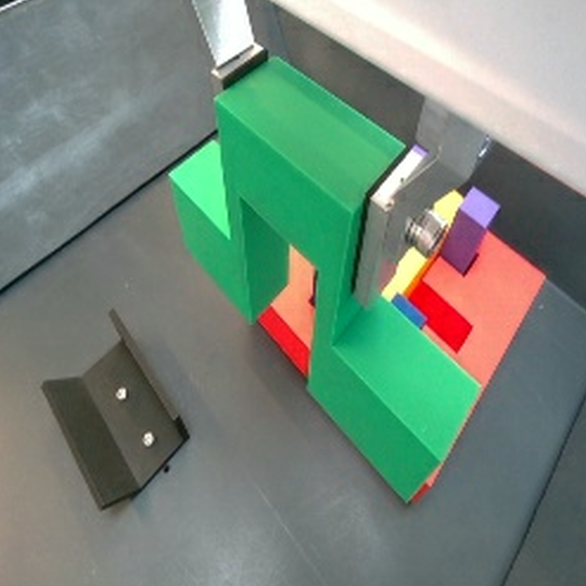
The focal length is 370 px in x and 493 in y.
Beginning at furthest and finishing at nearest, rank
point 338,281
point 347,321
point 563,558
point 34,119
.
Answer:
point 34,119 → point 563,558 → point 347,321 → point 338,281

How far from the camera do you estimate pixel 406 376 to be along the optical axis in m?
0.148

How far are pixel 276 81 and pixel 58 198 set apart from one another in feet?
1.456

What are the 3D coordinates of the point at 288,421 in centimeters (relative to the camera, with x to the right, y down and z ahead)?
(-0.5, 10.0, 38.4)

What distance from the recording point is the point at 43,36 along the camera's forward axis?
0.454m

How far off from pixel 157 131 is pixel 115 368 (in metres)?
0.269

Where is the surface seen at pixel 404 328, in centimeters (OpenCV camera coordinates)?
(4.7, 1.1, 15.9)

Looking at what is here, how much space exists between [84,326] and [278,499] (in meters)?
0.271

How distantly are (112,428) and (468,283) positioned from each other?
1.269 ft

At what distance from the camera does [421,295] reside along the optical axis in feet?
1.348

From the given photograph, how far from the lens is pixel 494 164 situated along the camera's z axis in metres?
0.454

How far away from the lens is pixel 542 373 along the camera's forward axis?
41.2 cm

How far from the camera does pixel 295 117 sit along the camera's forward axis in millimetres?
129

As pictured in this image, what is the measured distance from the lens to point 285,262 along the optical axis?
0.208 metres

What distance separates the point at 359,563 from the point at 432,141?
1.040 ft

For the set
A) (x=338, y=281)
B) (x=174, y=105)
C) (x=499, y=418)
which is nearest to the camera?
(x=338, y=281)

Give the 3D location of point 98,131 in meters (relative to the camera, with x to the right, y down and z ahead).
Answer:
(-0.261, -0.163, 0.488)

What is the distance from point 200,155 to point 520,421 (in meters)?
0.378

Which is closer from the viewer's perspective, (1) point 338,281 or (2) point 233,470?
(1) point 338,281

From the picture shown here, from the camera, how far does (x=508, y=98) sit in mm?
63

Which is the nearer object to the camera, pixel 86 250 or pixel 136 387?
pixel 136 387

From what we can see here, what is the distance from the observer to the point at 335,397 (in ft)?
0.563

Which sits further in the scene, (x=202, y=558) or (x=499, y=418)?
(x=499, y=418)
